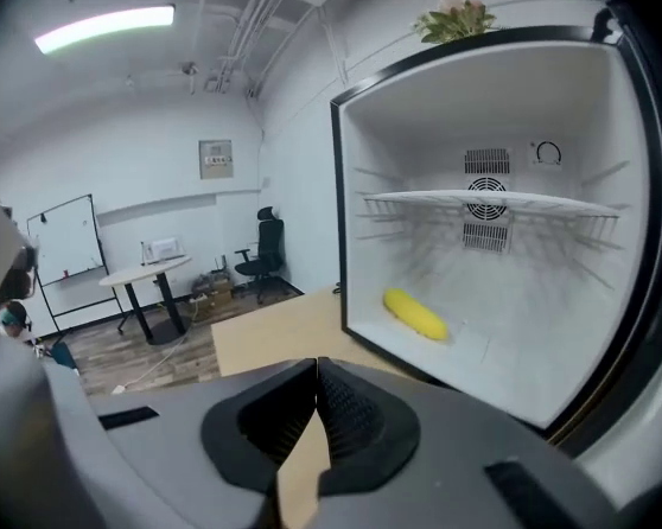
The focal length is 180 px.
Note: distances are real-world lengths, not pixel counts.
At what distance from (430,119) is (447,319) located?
398 millimetres

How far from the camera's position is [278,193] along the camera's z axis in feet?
7.203

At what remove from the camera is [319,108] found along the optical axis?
1.329 m

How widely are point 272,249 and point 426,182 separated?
2.246 metres

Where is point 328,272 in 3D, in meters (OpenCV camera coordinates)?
(-0.027, 0.074, 1.721)

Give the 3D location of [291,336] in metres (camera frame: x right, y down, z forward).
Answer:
(-0.096, 0.176, 0.416)

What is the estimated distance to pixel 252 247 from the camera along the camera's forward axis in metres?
2.599

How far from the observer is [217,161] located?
80.81 inches

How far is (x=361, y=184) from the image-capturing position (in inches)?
11.80

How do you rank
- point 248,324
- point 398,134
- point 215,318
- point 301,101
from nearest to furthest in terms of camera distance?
point 398,134, point 248,324, point 301,101, point 215,318

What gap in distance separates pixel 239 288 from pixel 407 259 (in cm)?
262.9

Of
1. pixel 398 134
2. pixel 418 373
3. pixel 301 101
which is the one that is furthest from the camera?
pixel 301 101

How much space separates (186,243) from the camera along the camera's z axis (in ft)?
6.610

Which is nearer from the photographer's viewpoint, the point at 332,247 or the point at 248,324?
the point at 248,324

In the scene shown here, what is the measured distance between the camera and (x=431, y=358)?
0.259m

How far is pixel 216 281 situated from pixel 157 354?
1174mm

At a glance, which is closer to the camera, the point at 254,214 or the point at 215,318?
the point at 215,318

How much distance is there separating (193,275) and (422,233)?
2744 mm

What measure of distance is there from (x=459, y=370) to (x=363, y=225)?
0.291 m

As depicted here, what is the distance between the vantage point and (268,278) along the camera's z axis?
2745mm

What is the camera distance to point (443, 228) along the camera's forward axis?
14.36 inches

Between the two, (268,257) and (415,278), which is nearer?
(415,278)

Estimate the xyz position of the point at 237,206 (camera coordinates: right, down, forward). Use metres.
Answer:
(-1.342, -0.848, 2.367)
